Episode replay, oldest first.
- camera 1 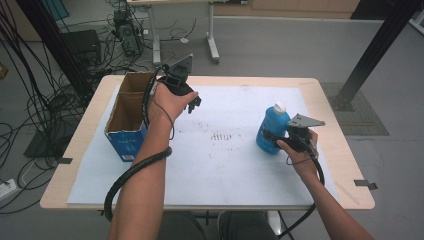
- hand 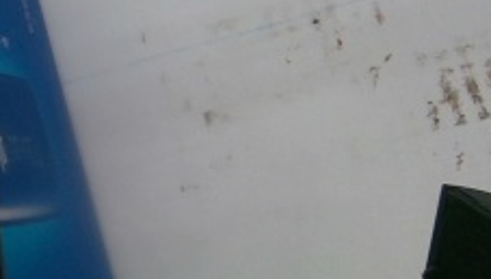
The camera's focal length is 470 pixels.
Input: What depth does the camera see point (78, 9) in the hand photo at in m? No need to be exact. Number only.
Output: 0.27
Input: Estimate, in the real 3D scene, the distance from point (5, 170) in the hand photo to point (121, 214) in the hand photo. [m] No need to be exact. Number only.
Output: 0.10
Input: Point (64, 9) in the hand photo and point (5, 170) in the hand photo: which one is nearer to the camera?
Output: point (5, 170) in the hand photo
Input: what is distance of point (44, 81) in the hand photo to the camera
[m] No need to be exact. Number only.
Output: 0.24
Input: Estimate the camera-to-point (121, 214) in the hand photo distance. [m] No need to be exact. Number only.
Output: 0.27
